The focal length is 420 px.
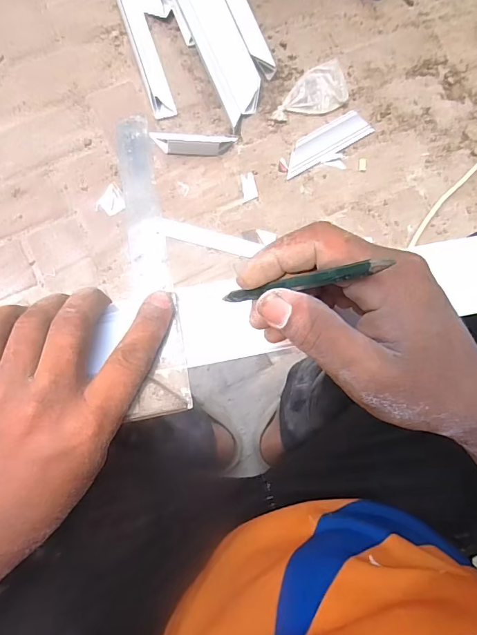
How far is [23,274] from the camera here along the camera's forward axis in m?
0.758

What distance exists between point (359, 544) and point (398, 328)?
0.763 ft

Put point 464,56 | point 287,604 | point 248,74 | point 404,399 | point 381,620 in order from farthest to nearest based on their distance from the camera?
point 464,56, point 248,74, point 287,604, point 381,620, point 404,399

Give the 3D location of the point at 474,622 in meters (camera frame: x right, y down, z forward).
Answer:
(0.134, 0.174, 0.237)

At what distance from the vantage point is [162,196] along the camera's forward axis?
78.8cm

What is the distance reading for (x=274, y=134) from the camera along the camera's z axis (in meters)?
0.843

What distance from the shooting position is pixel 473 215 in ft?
2.782

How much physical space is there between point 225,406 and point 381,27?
0.881m

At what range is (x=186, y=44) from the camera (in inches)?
34.15

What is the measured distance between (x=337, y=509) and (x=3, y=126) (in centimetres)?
88.3

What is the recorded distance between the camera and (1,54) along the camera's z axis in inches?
33.04

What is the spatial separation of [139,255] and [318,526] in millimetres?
273

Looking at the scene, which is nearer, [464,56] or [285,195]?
[285,195]

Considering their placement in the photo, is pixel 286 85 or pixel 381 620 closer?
pixel 381 620

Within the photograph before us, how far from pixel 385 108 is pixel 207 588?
91.4 cm

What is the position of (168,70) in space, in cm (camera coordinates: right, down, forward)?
(-14.3, -50.3, 84.5)

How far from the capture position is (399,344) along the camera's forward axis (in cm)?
19.3

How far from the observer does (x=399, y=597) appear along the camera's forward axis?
0.911ft

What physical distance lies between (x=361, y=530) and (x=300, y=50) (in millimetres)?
920

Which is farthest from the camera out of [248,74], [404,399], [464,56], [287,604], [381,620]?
[464,56]

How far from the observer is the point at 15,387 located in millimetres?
223

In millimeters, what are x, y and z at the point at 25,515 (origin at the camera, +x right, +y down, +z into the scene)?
(-111, 104, 217)
